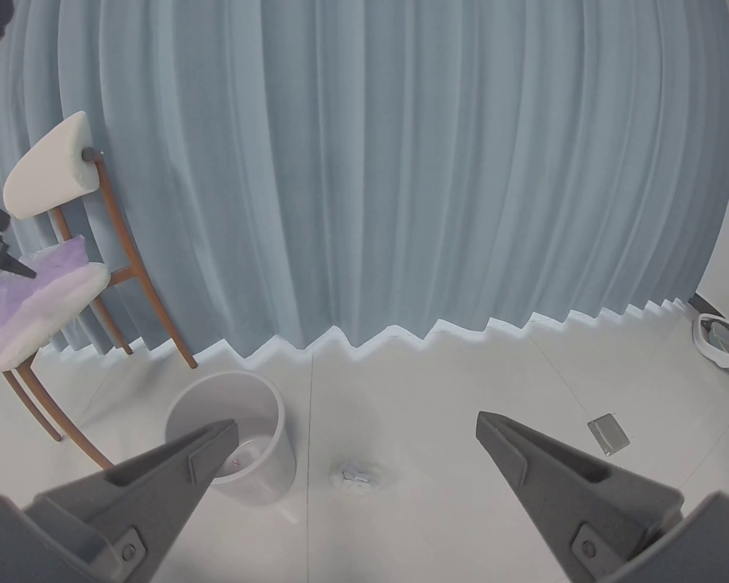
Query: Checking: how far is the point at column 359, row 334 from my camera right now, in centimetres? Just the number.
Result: 78.6
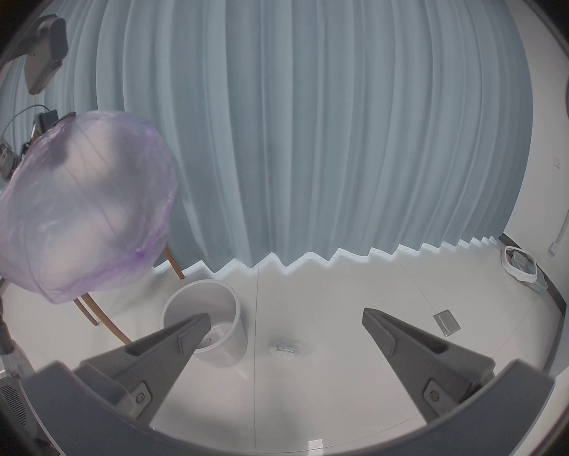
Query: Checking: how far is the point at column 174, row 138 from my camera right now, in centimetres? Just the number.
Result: 45.7
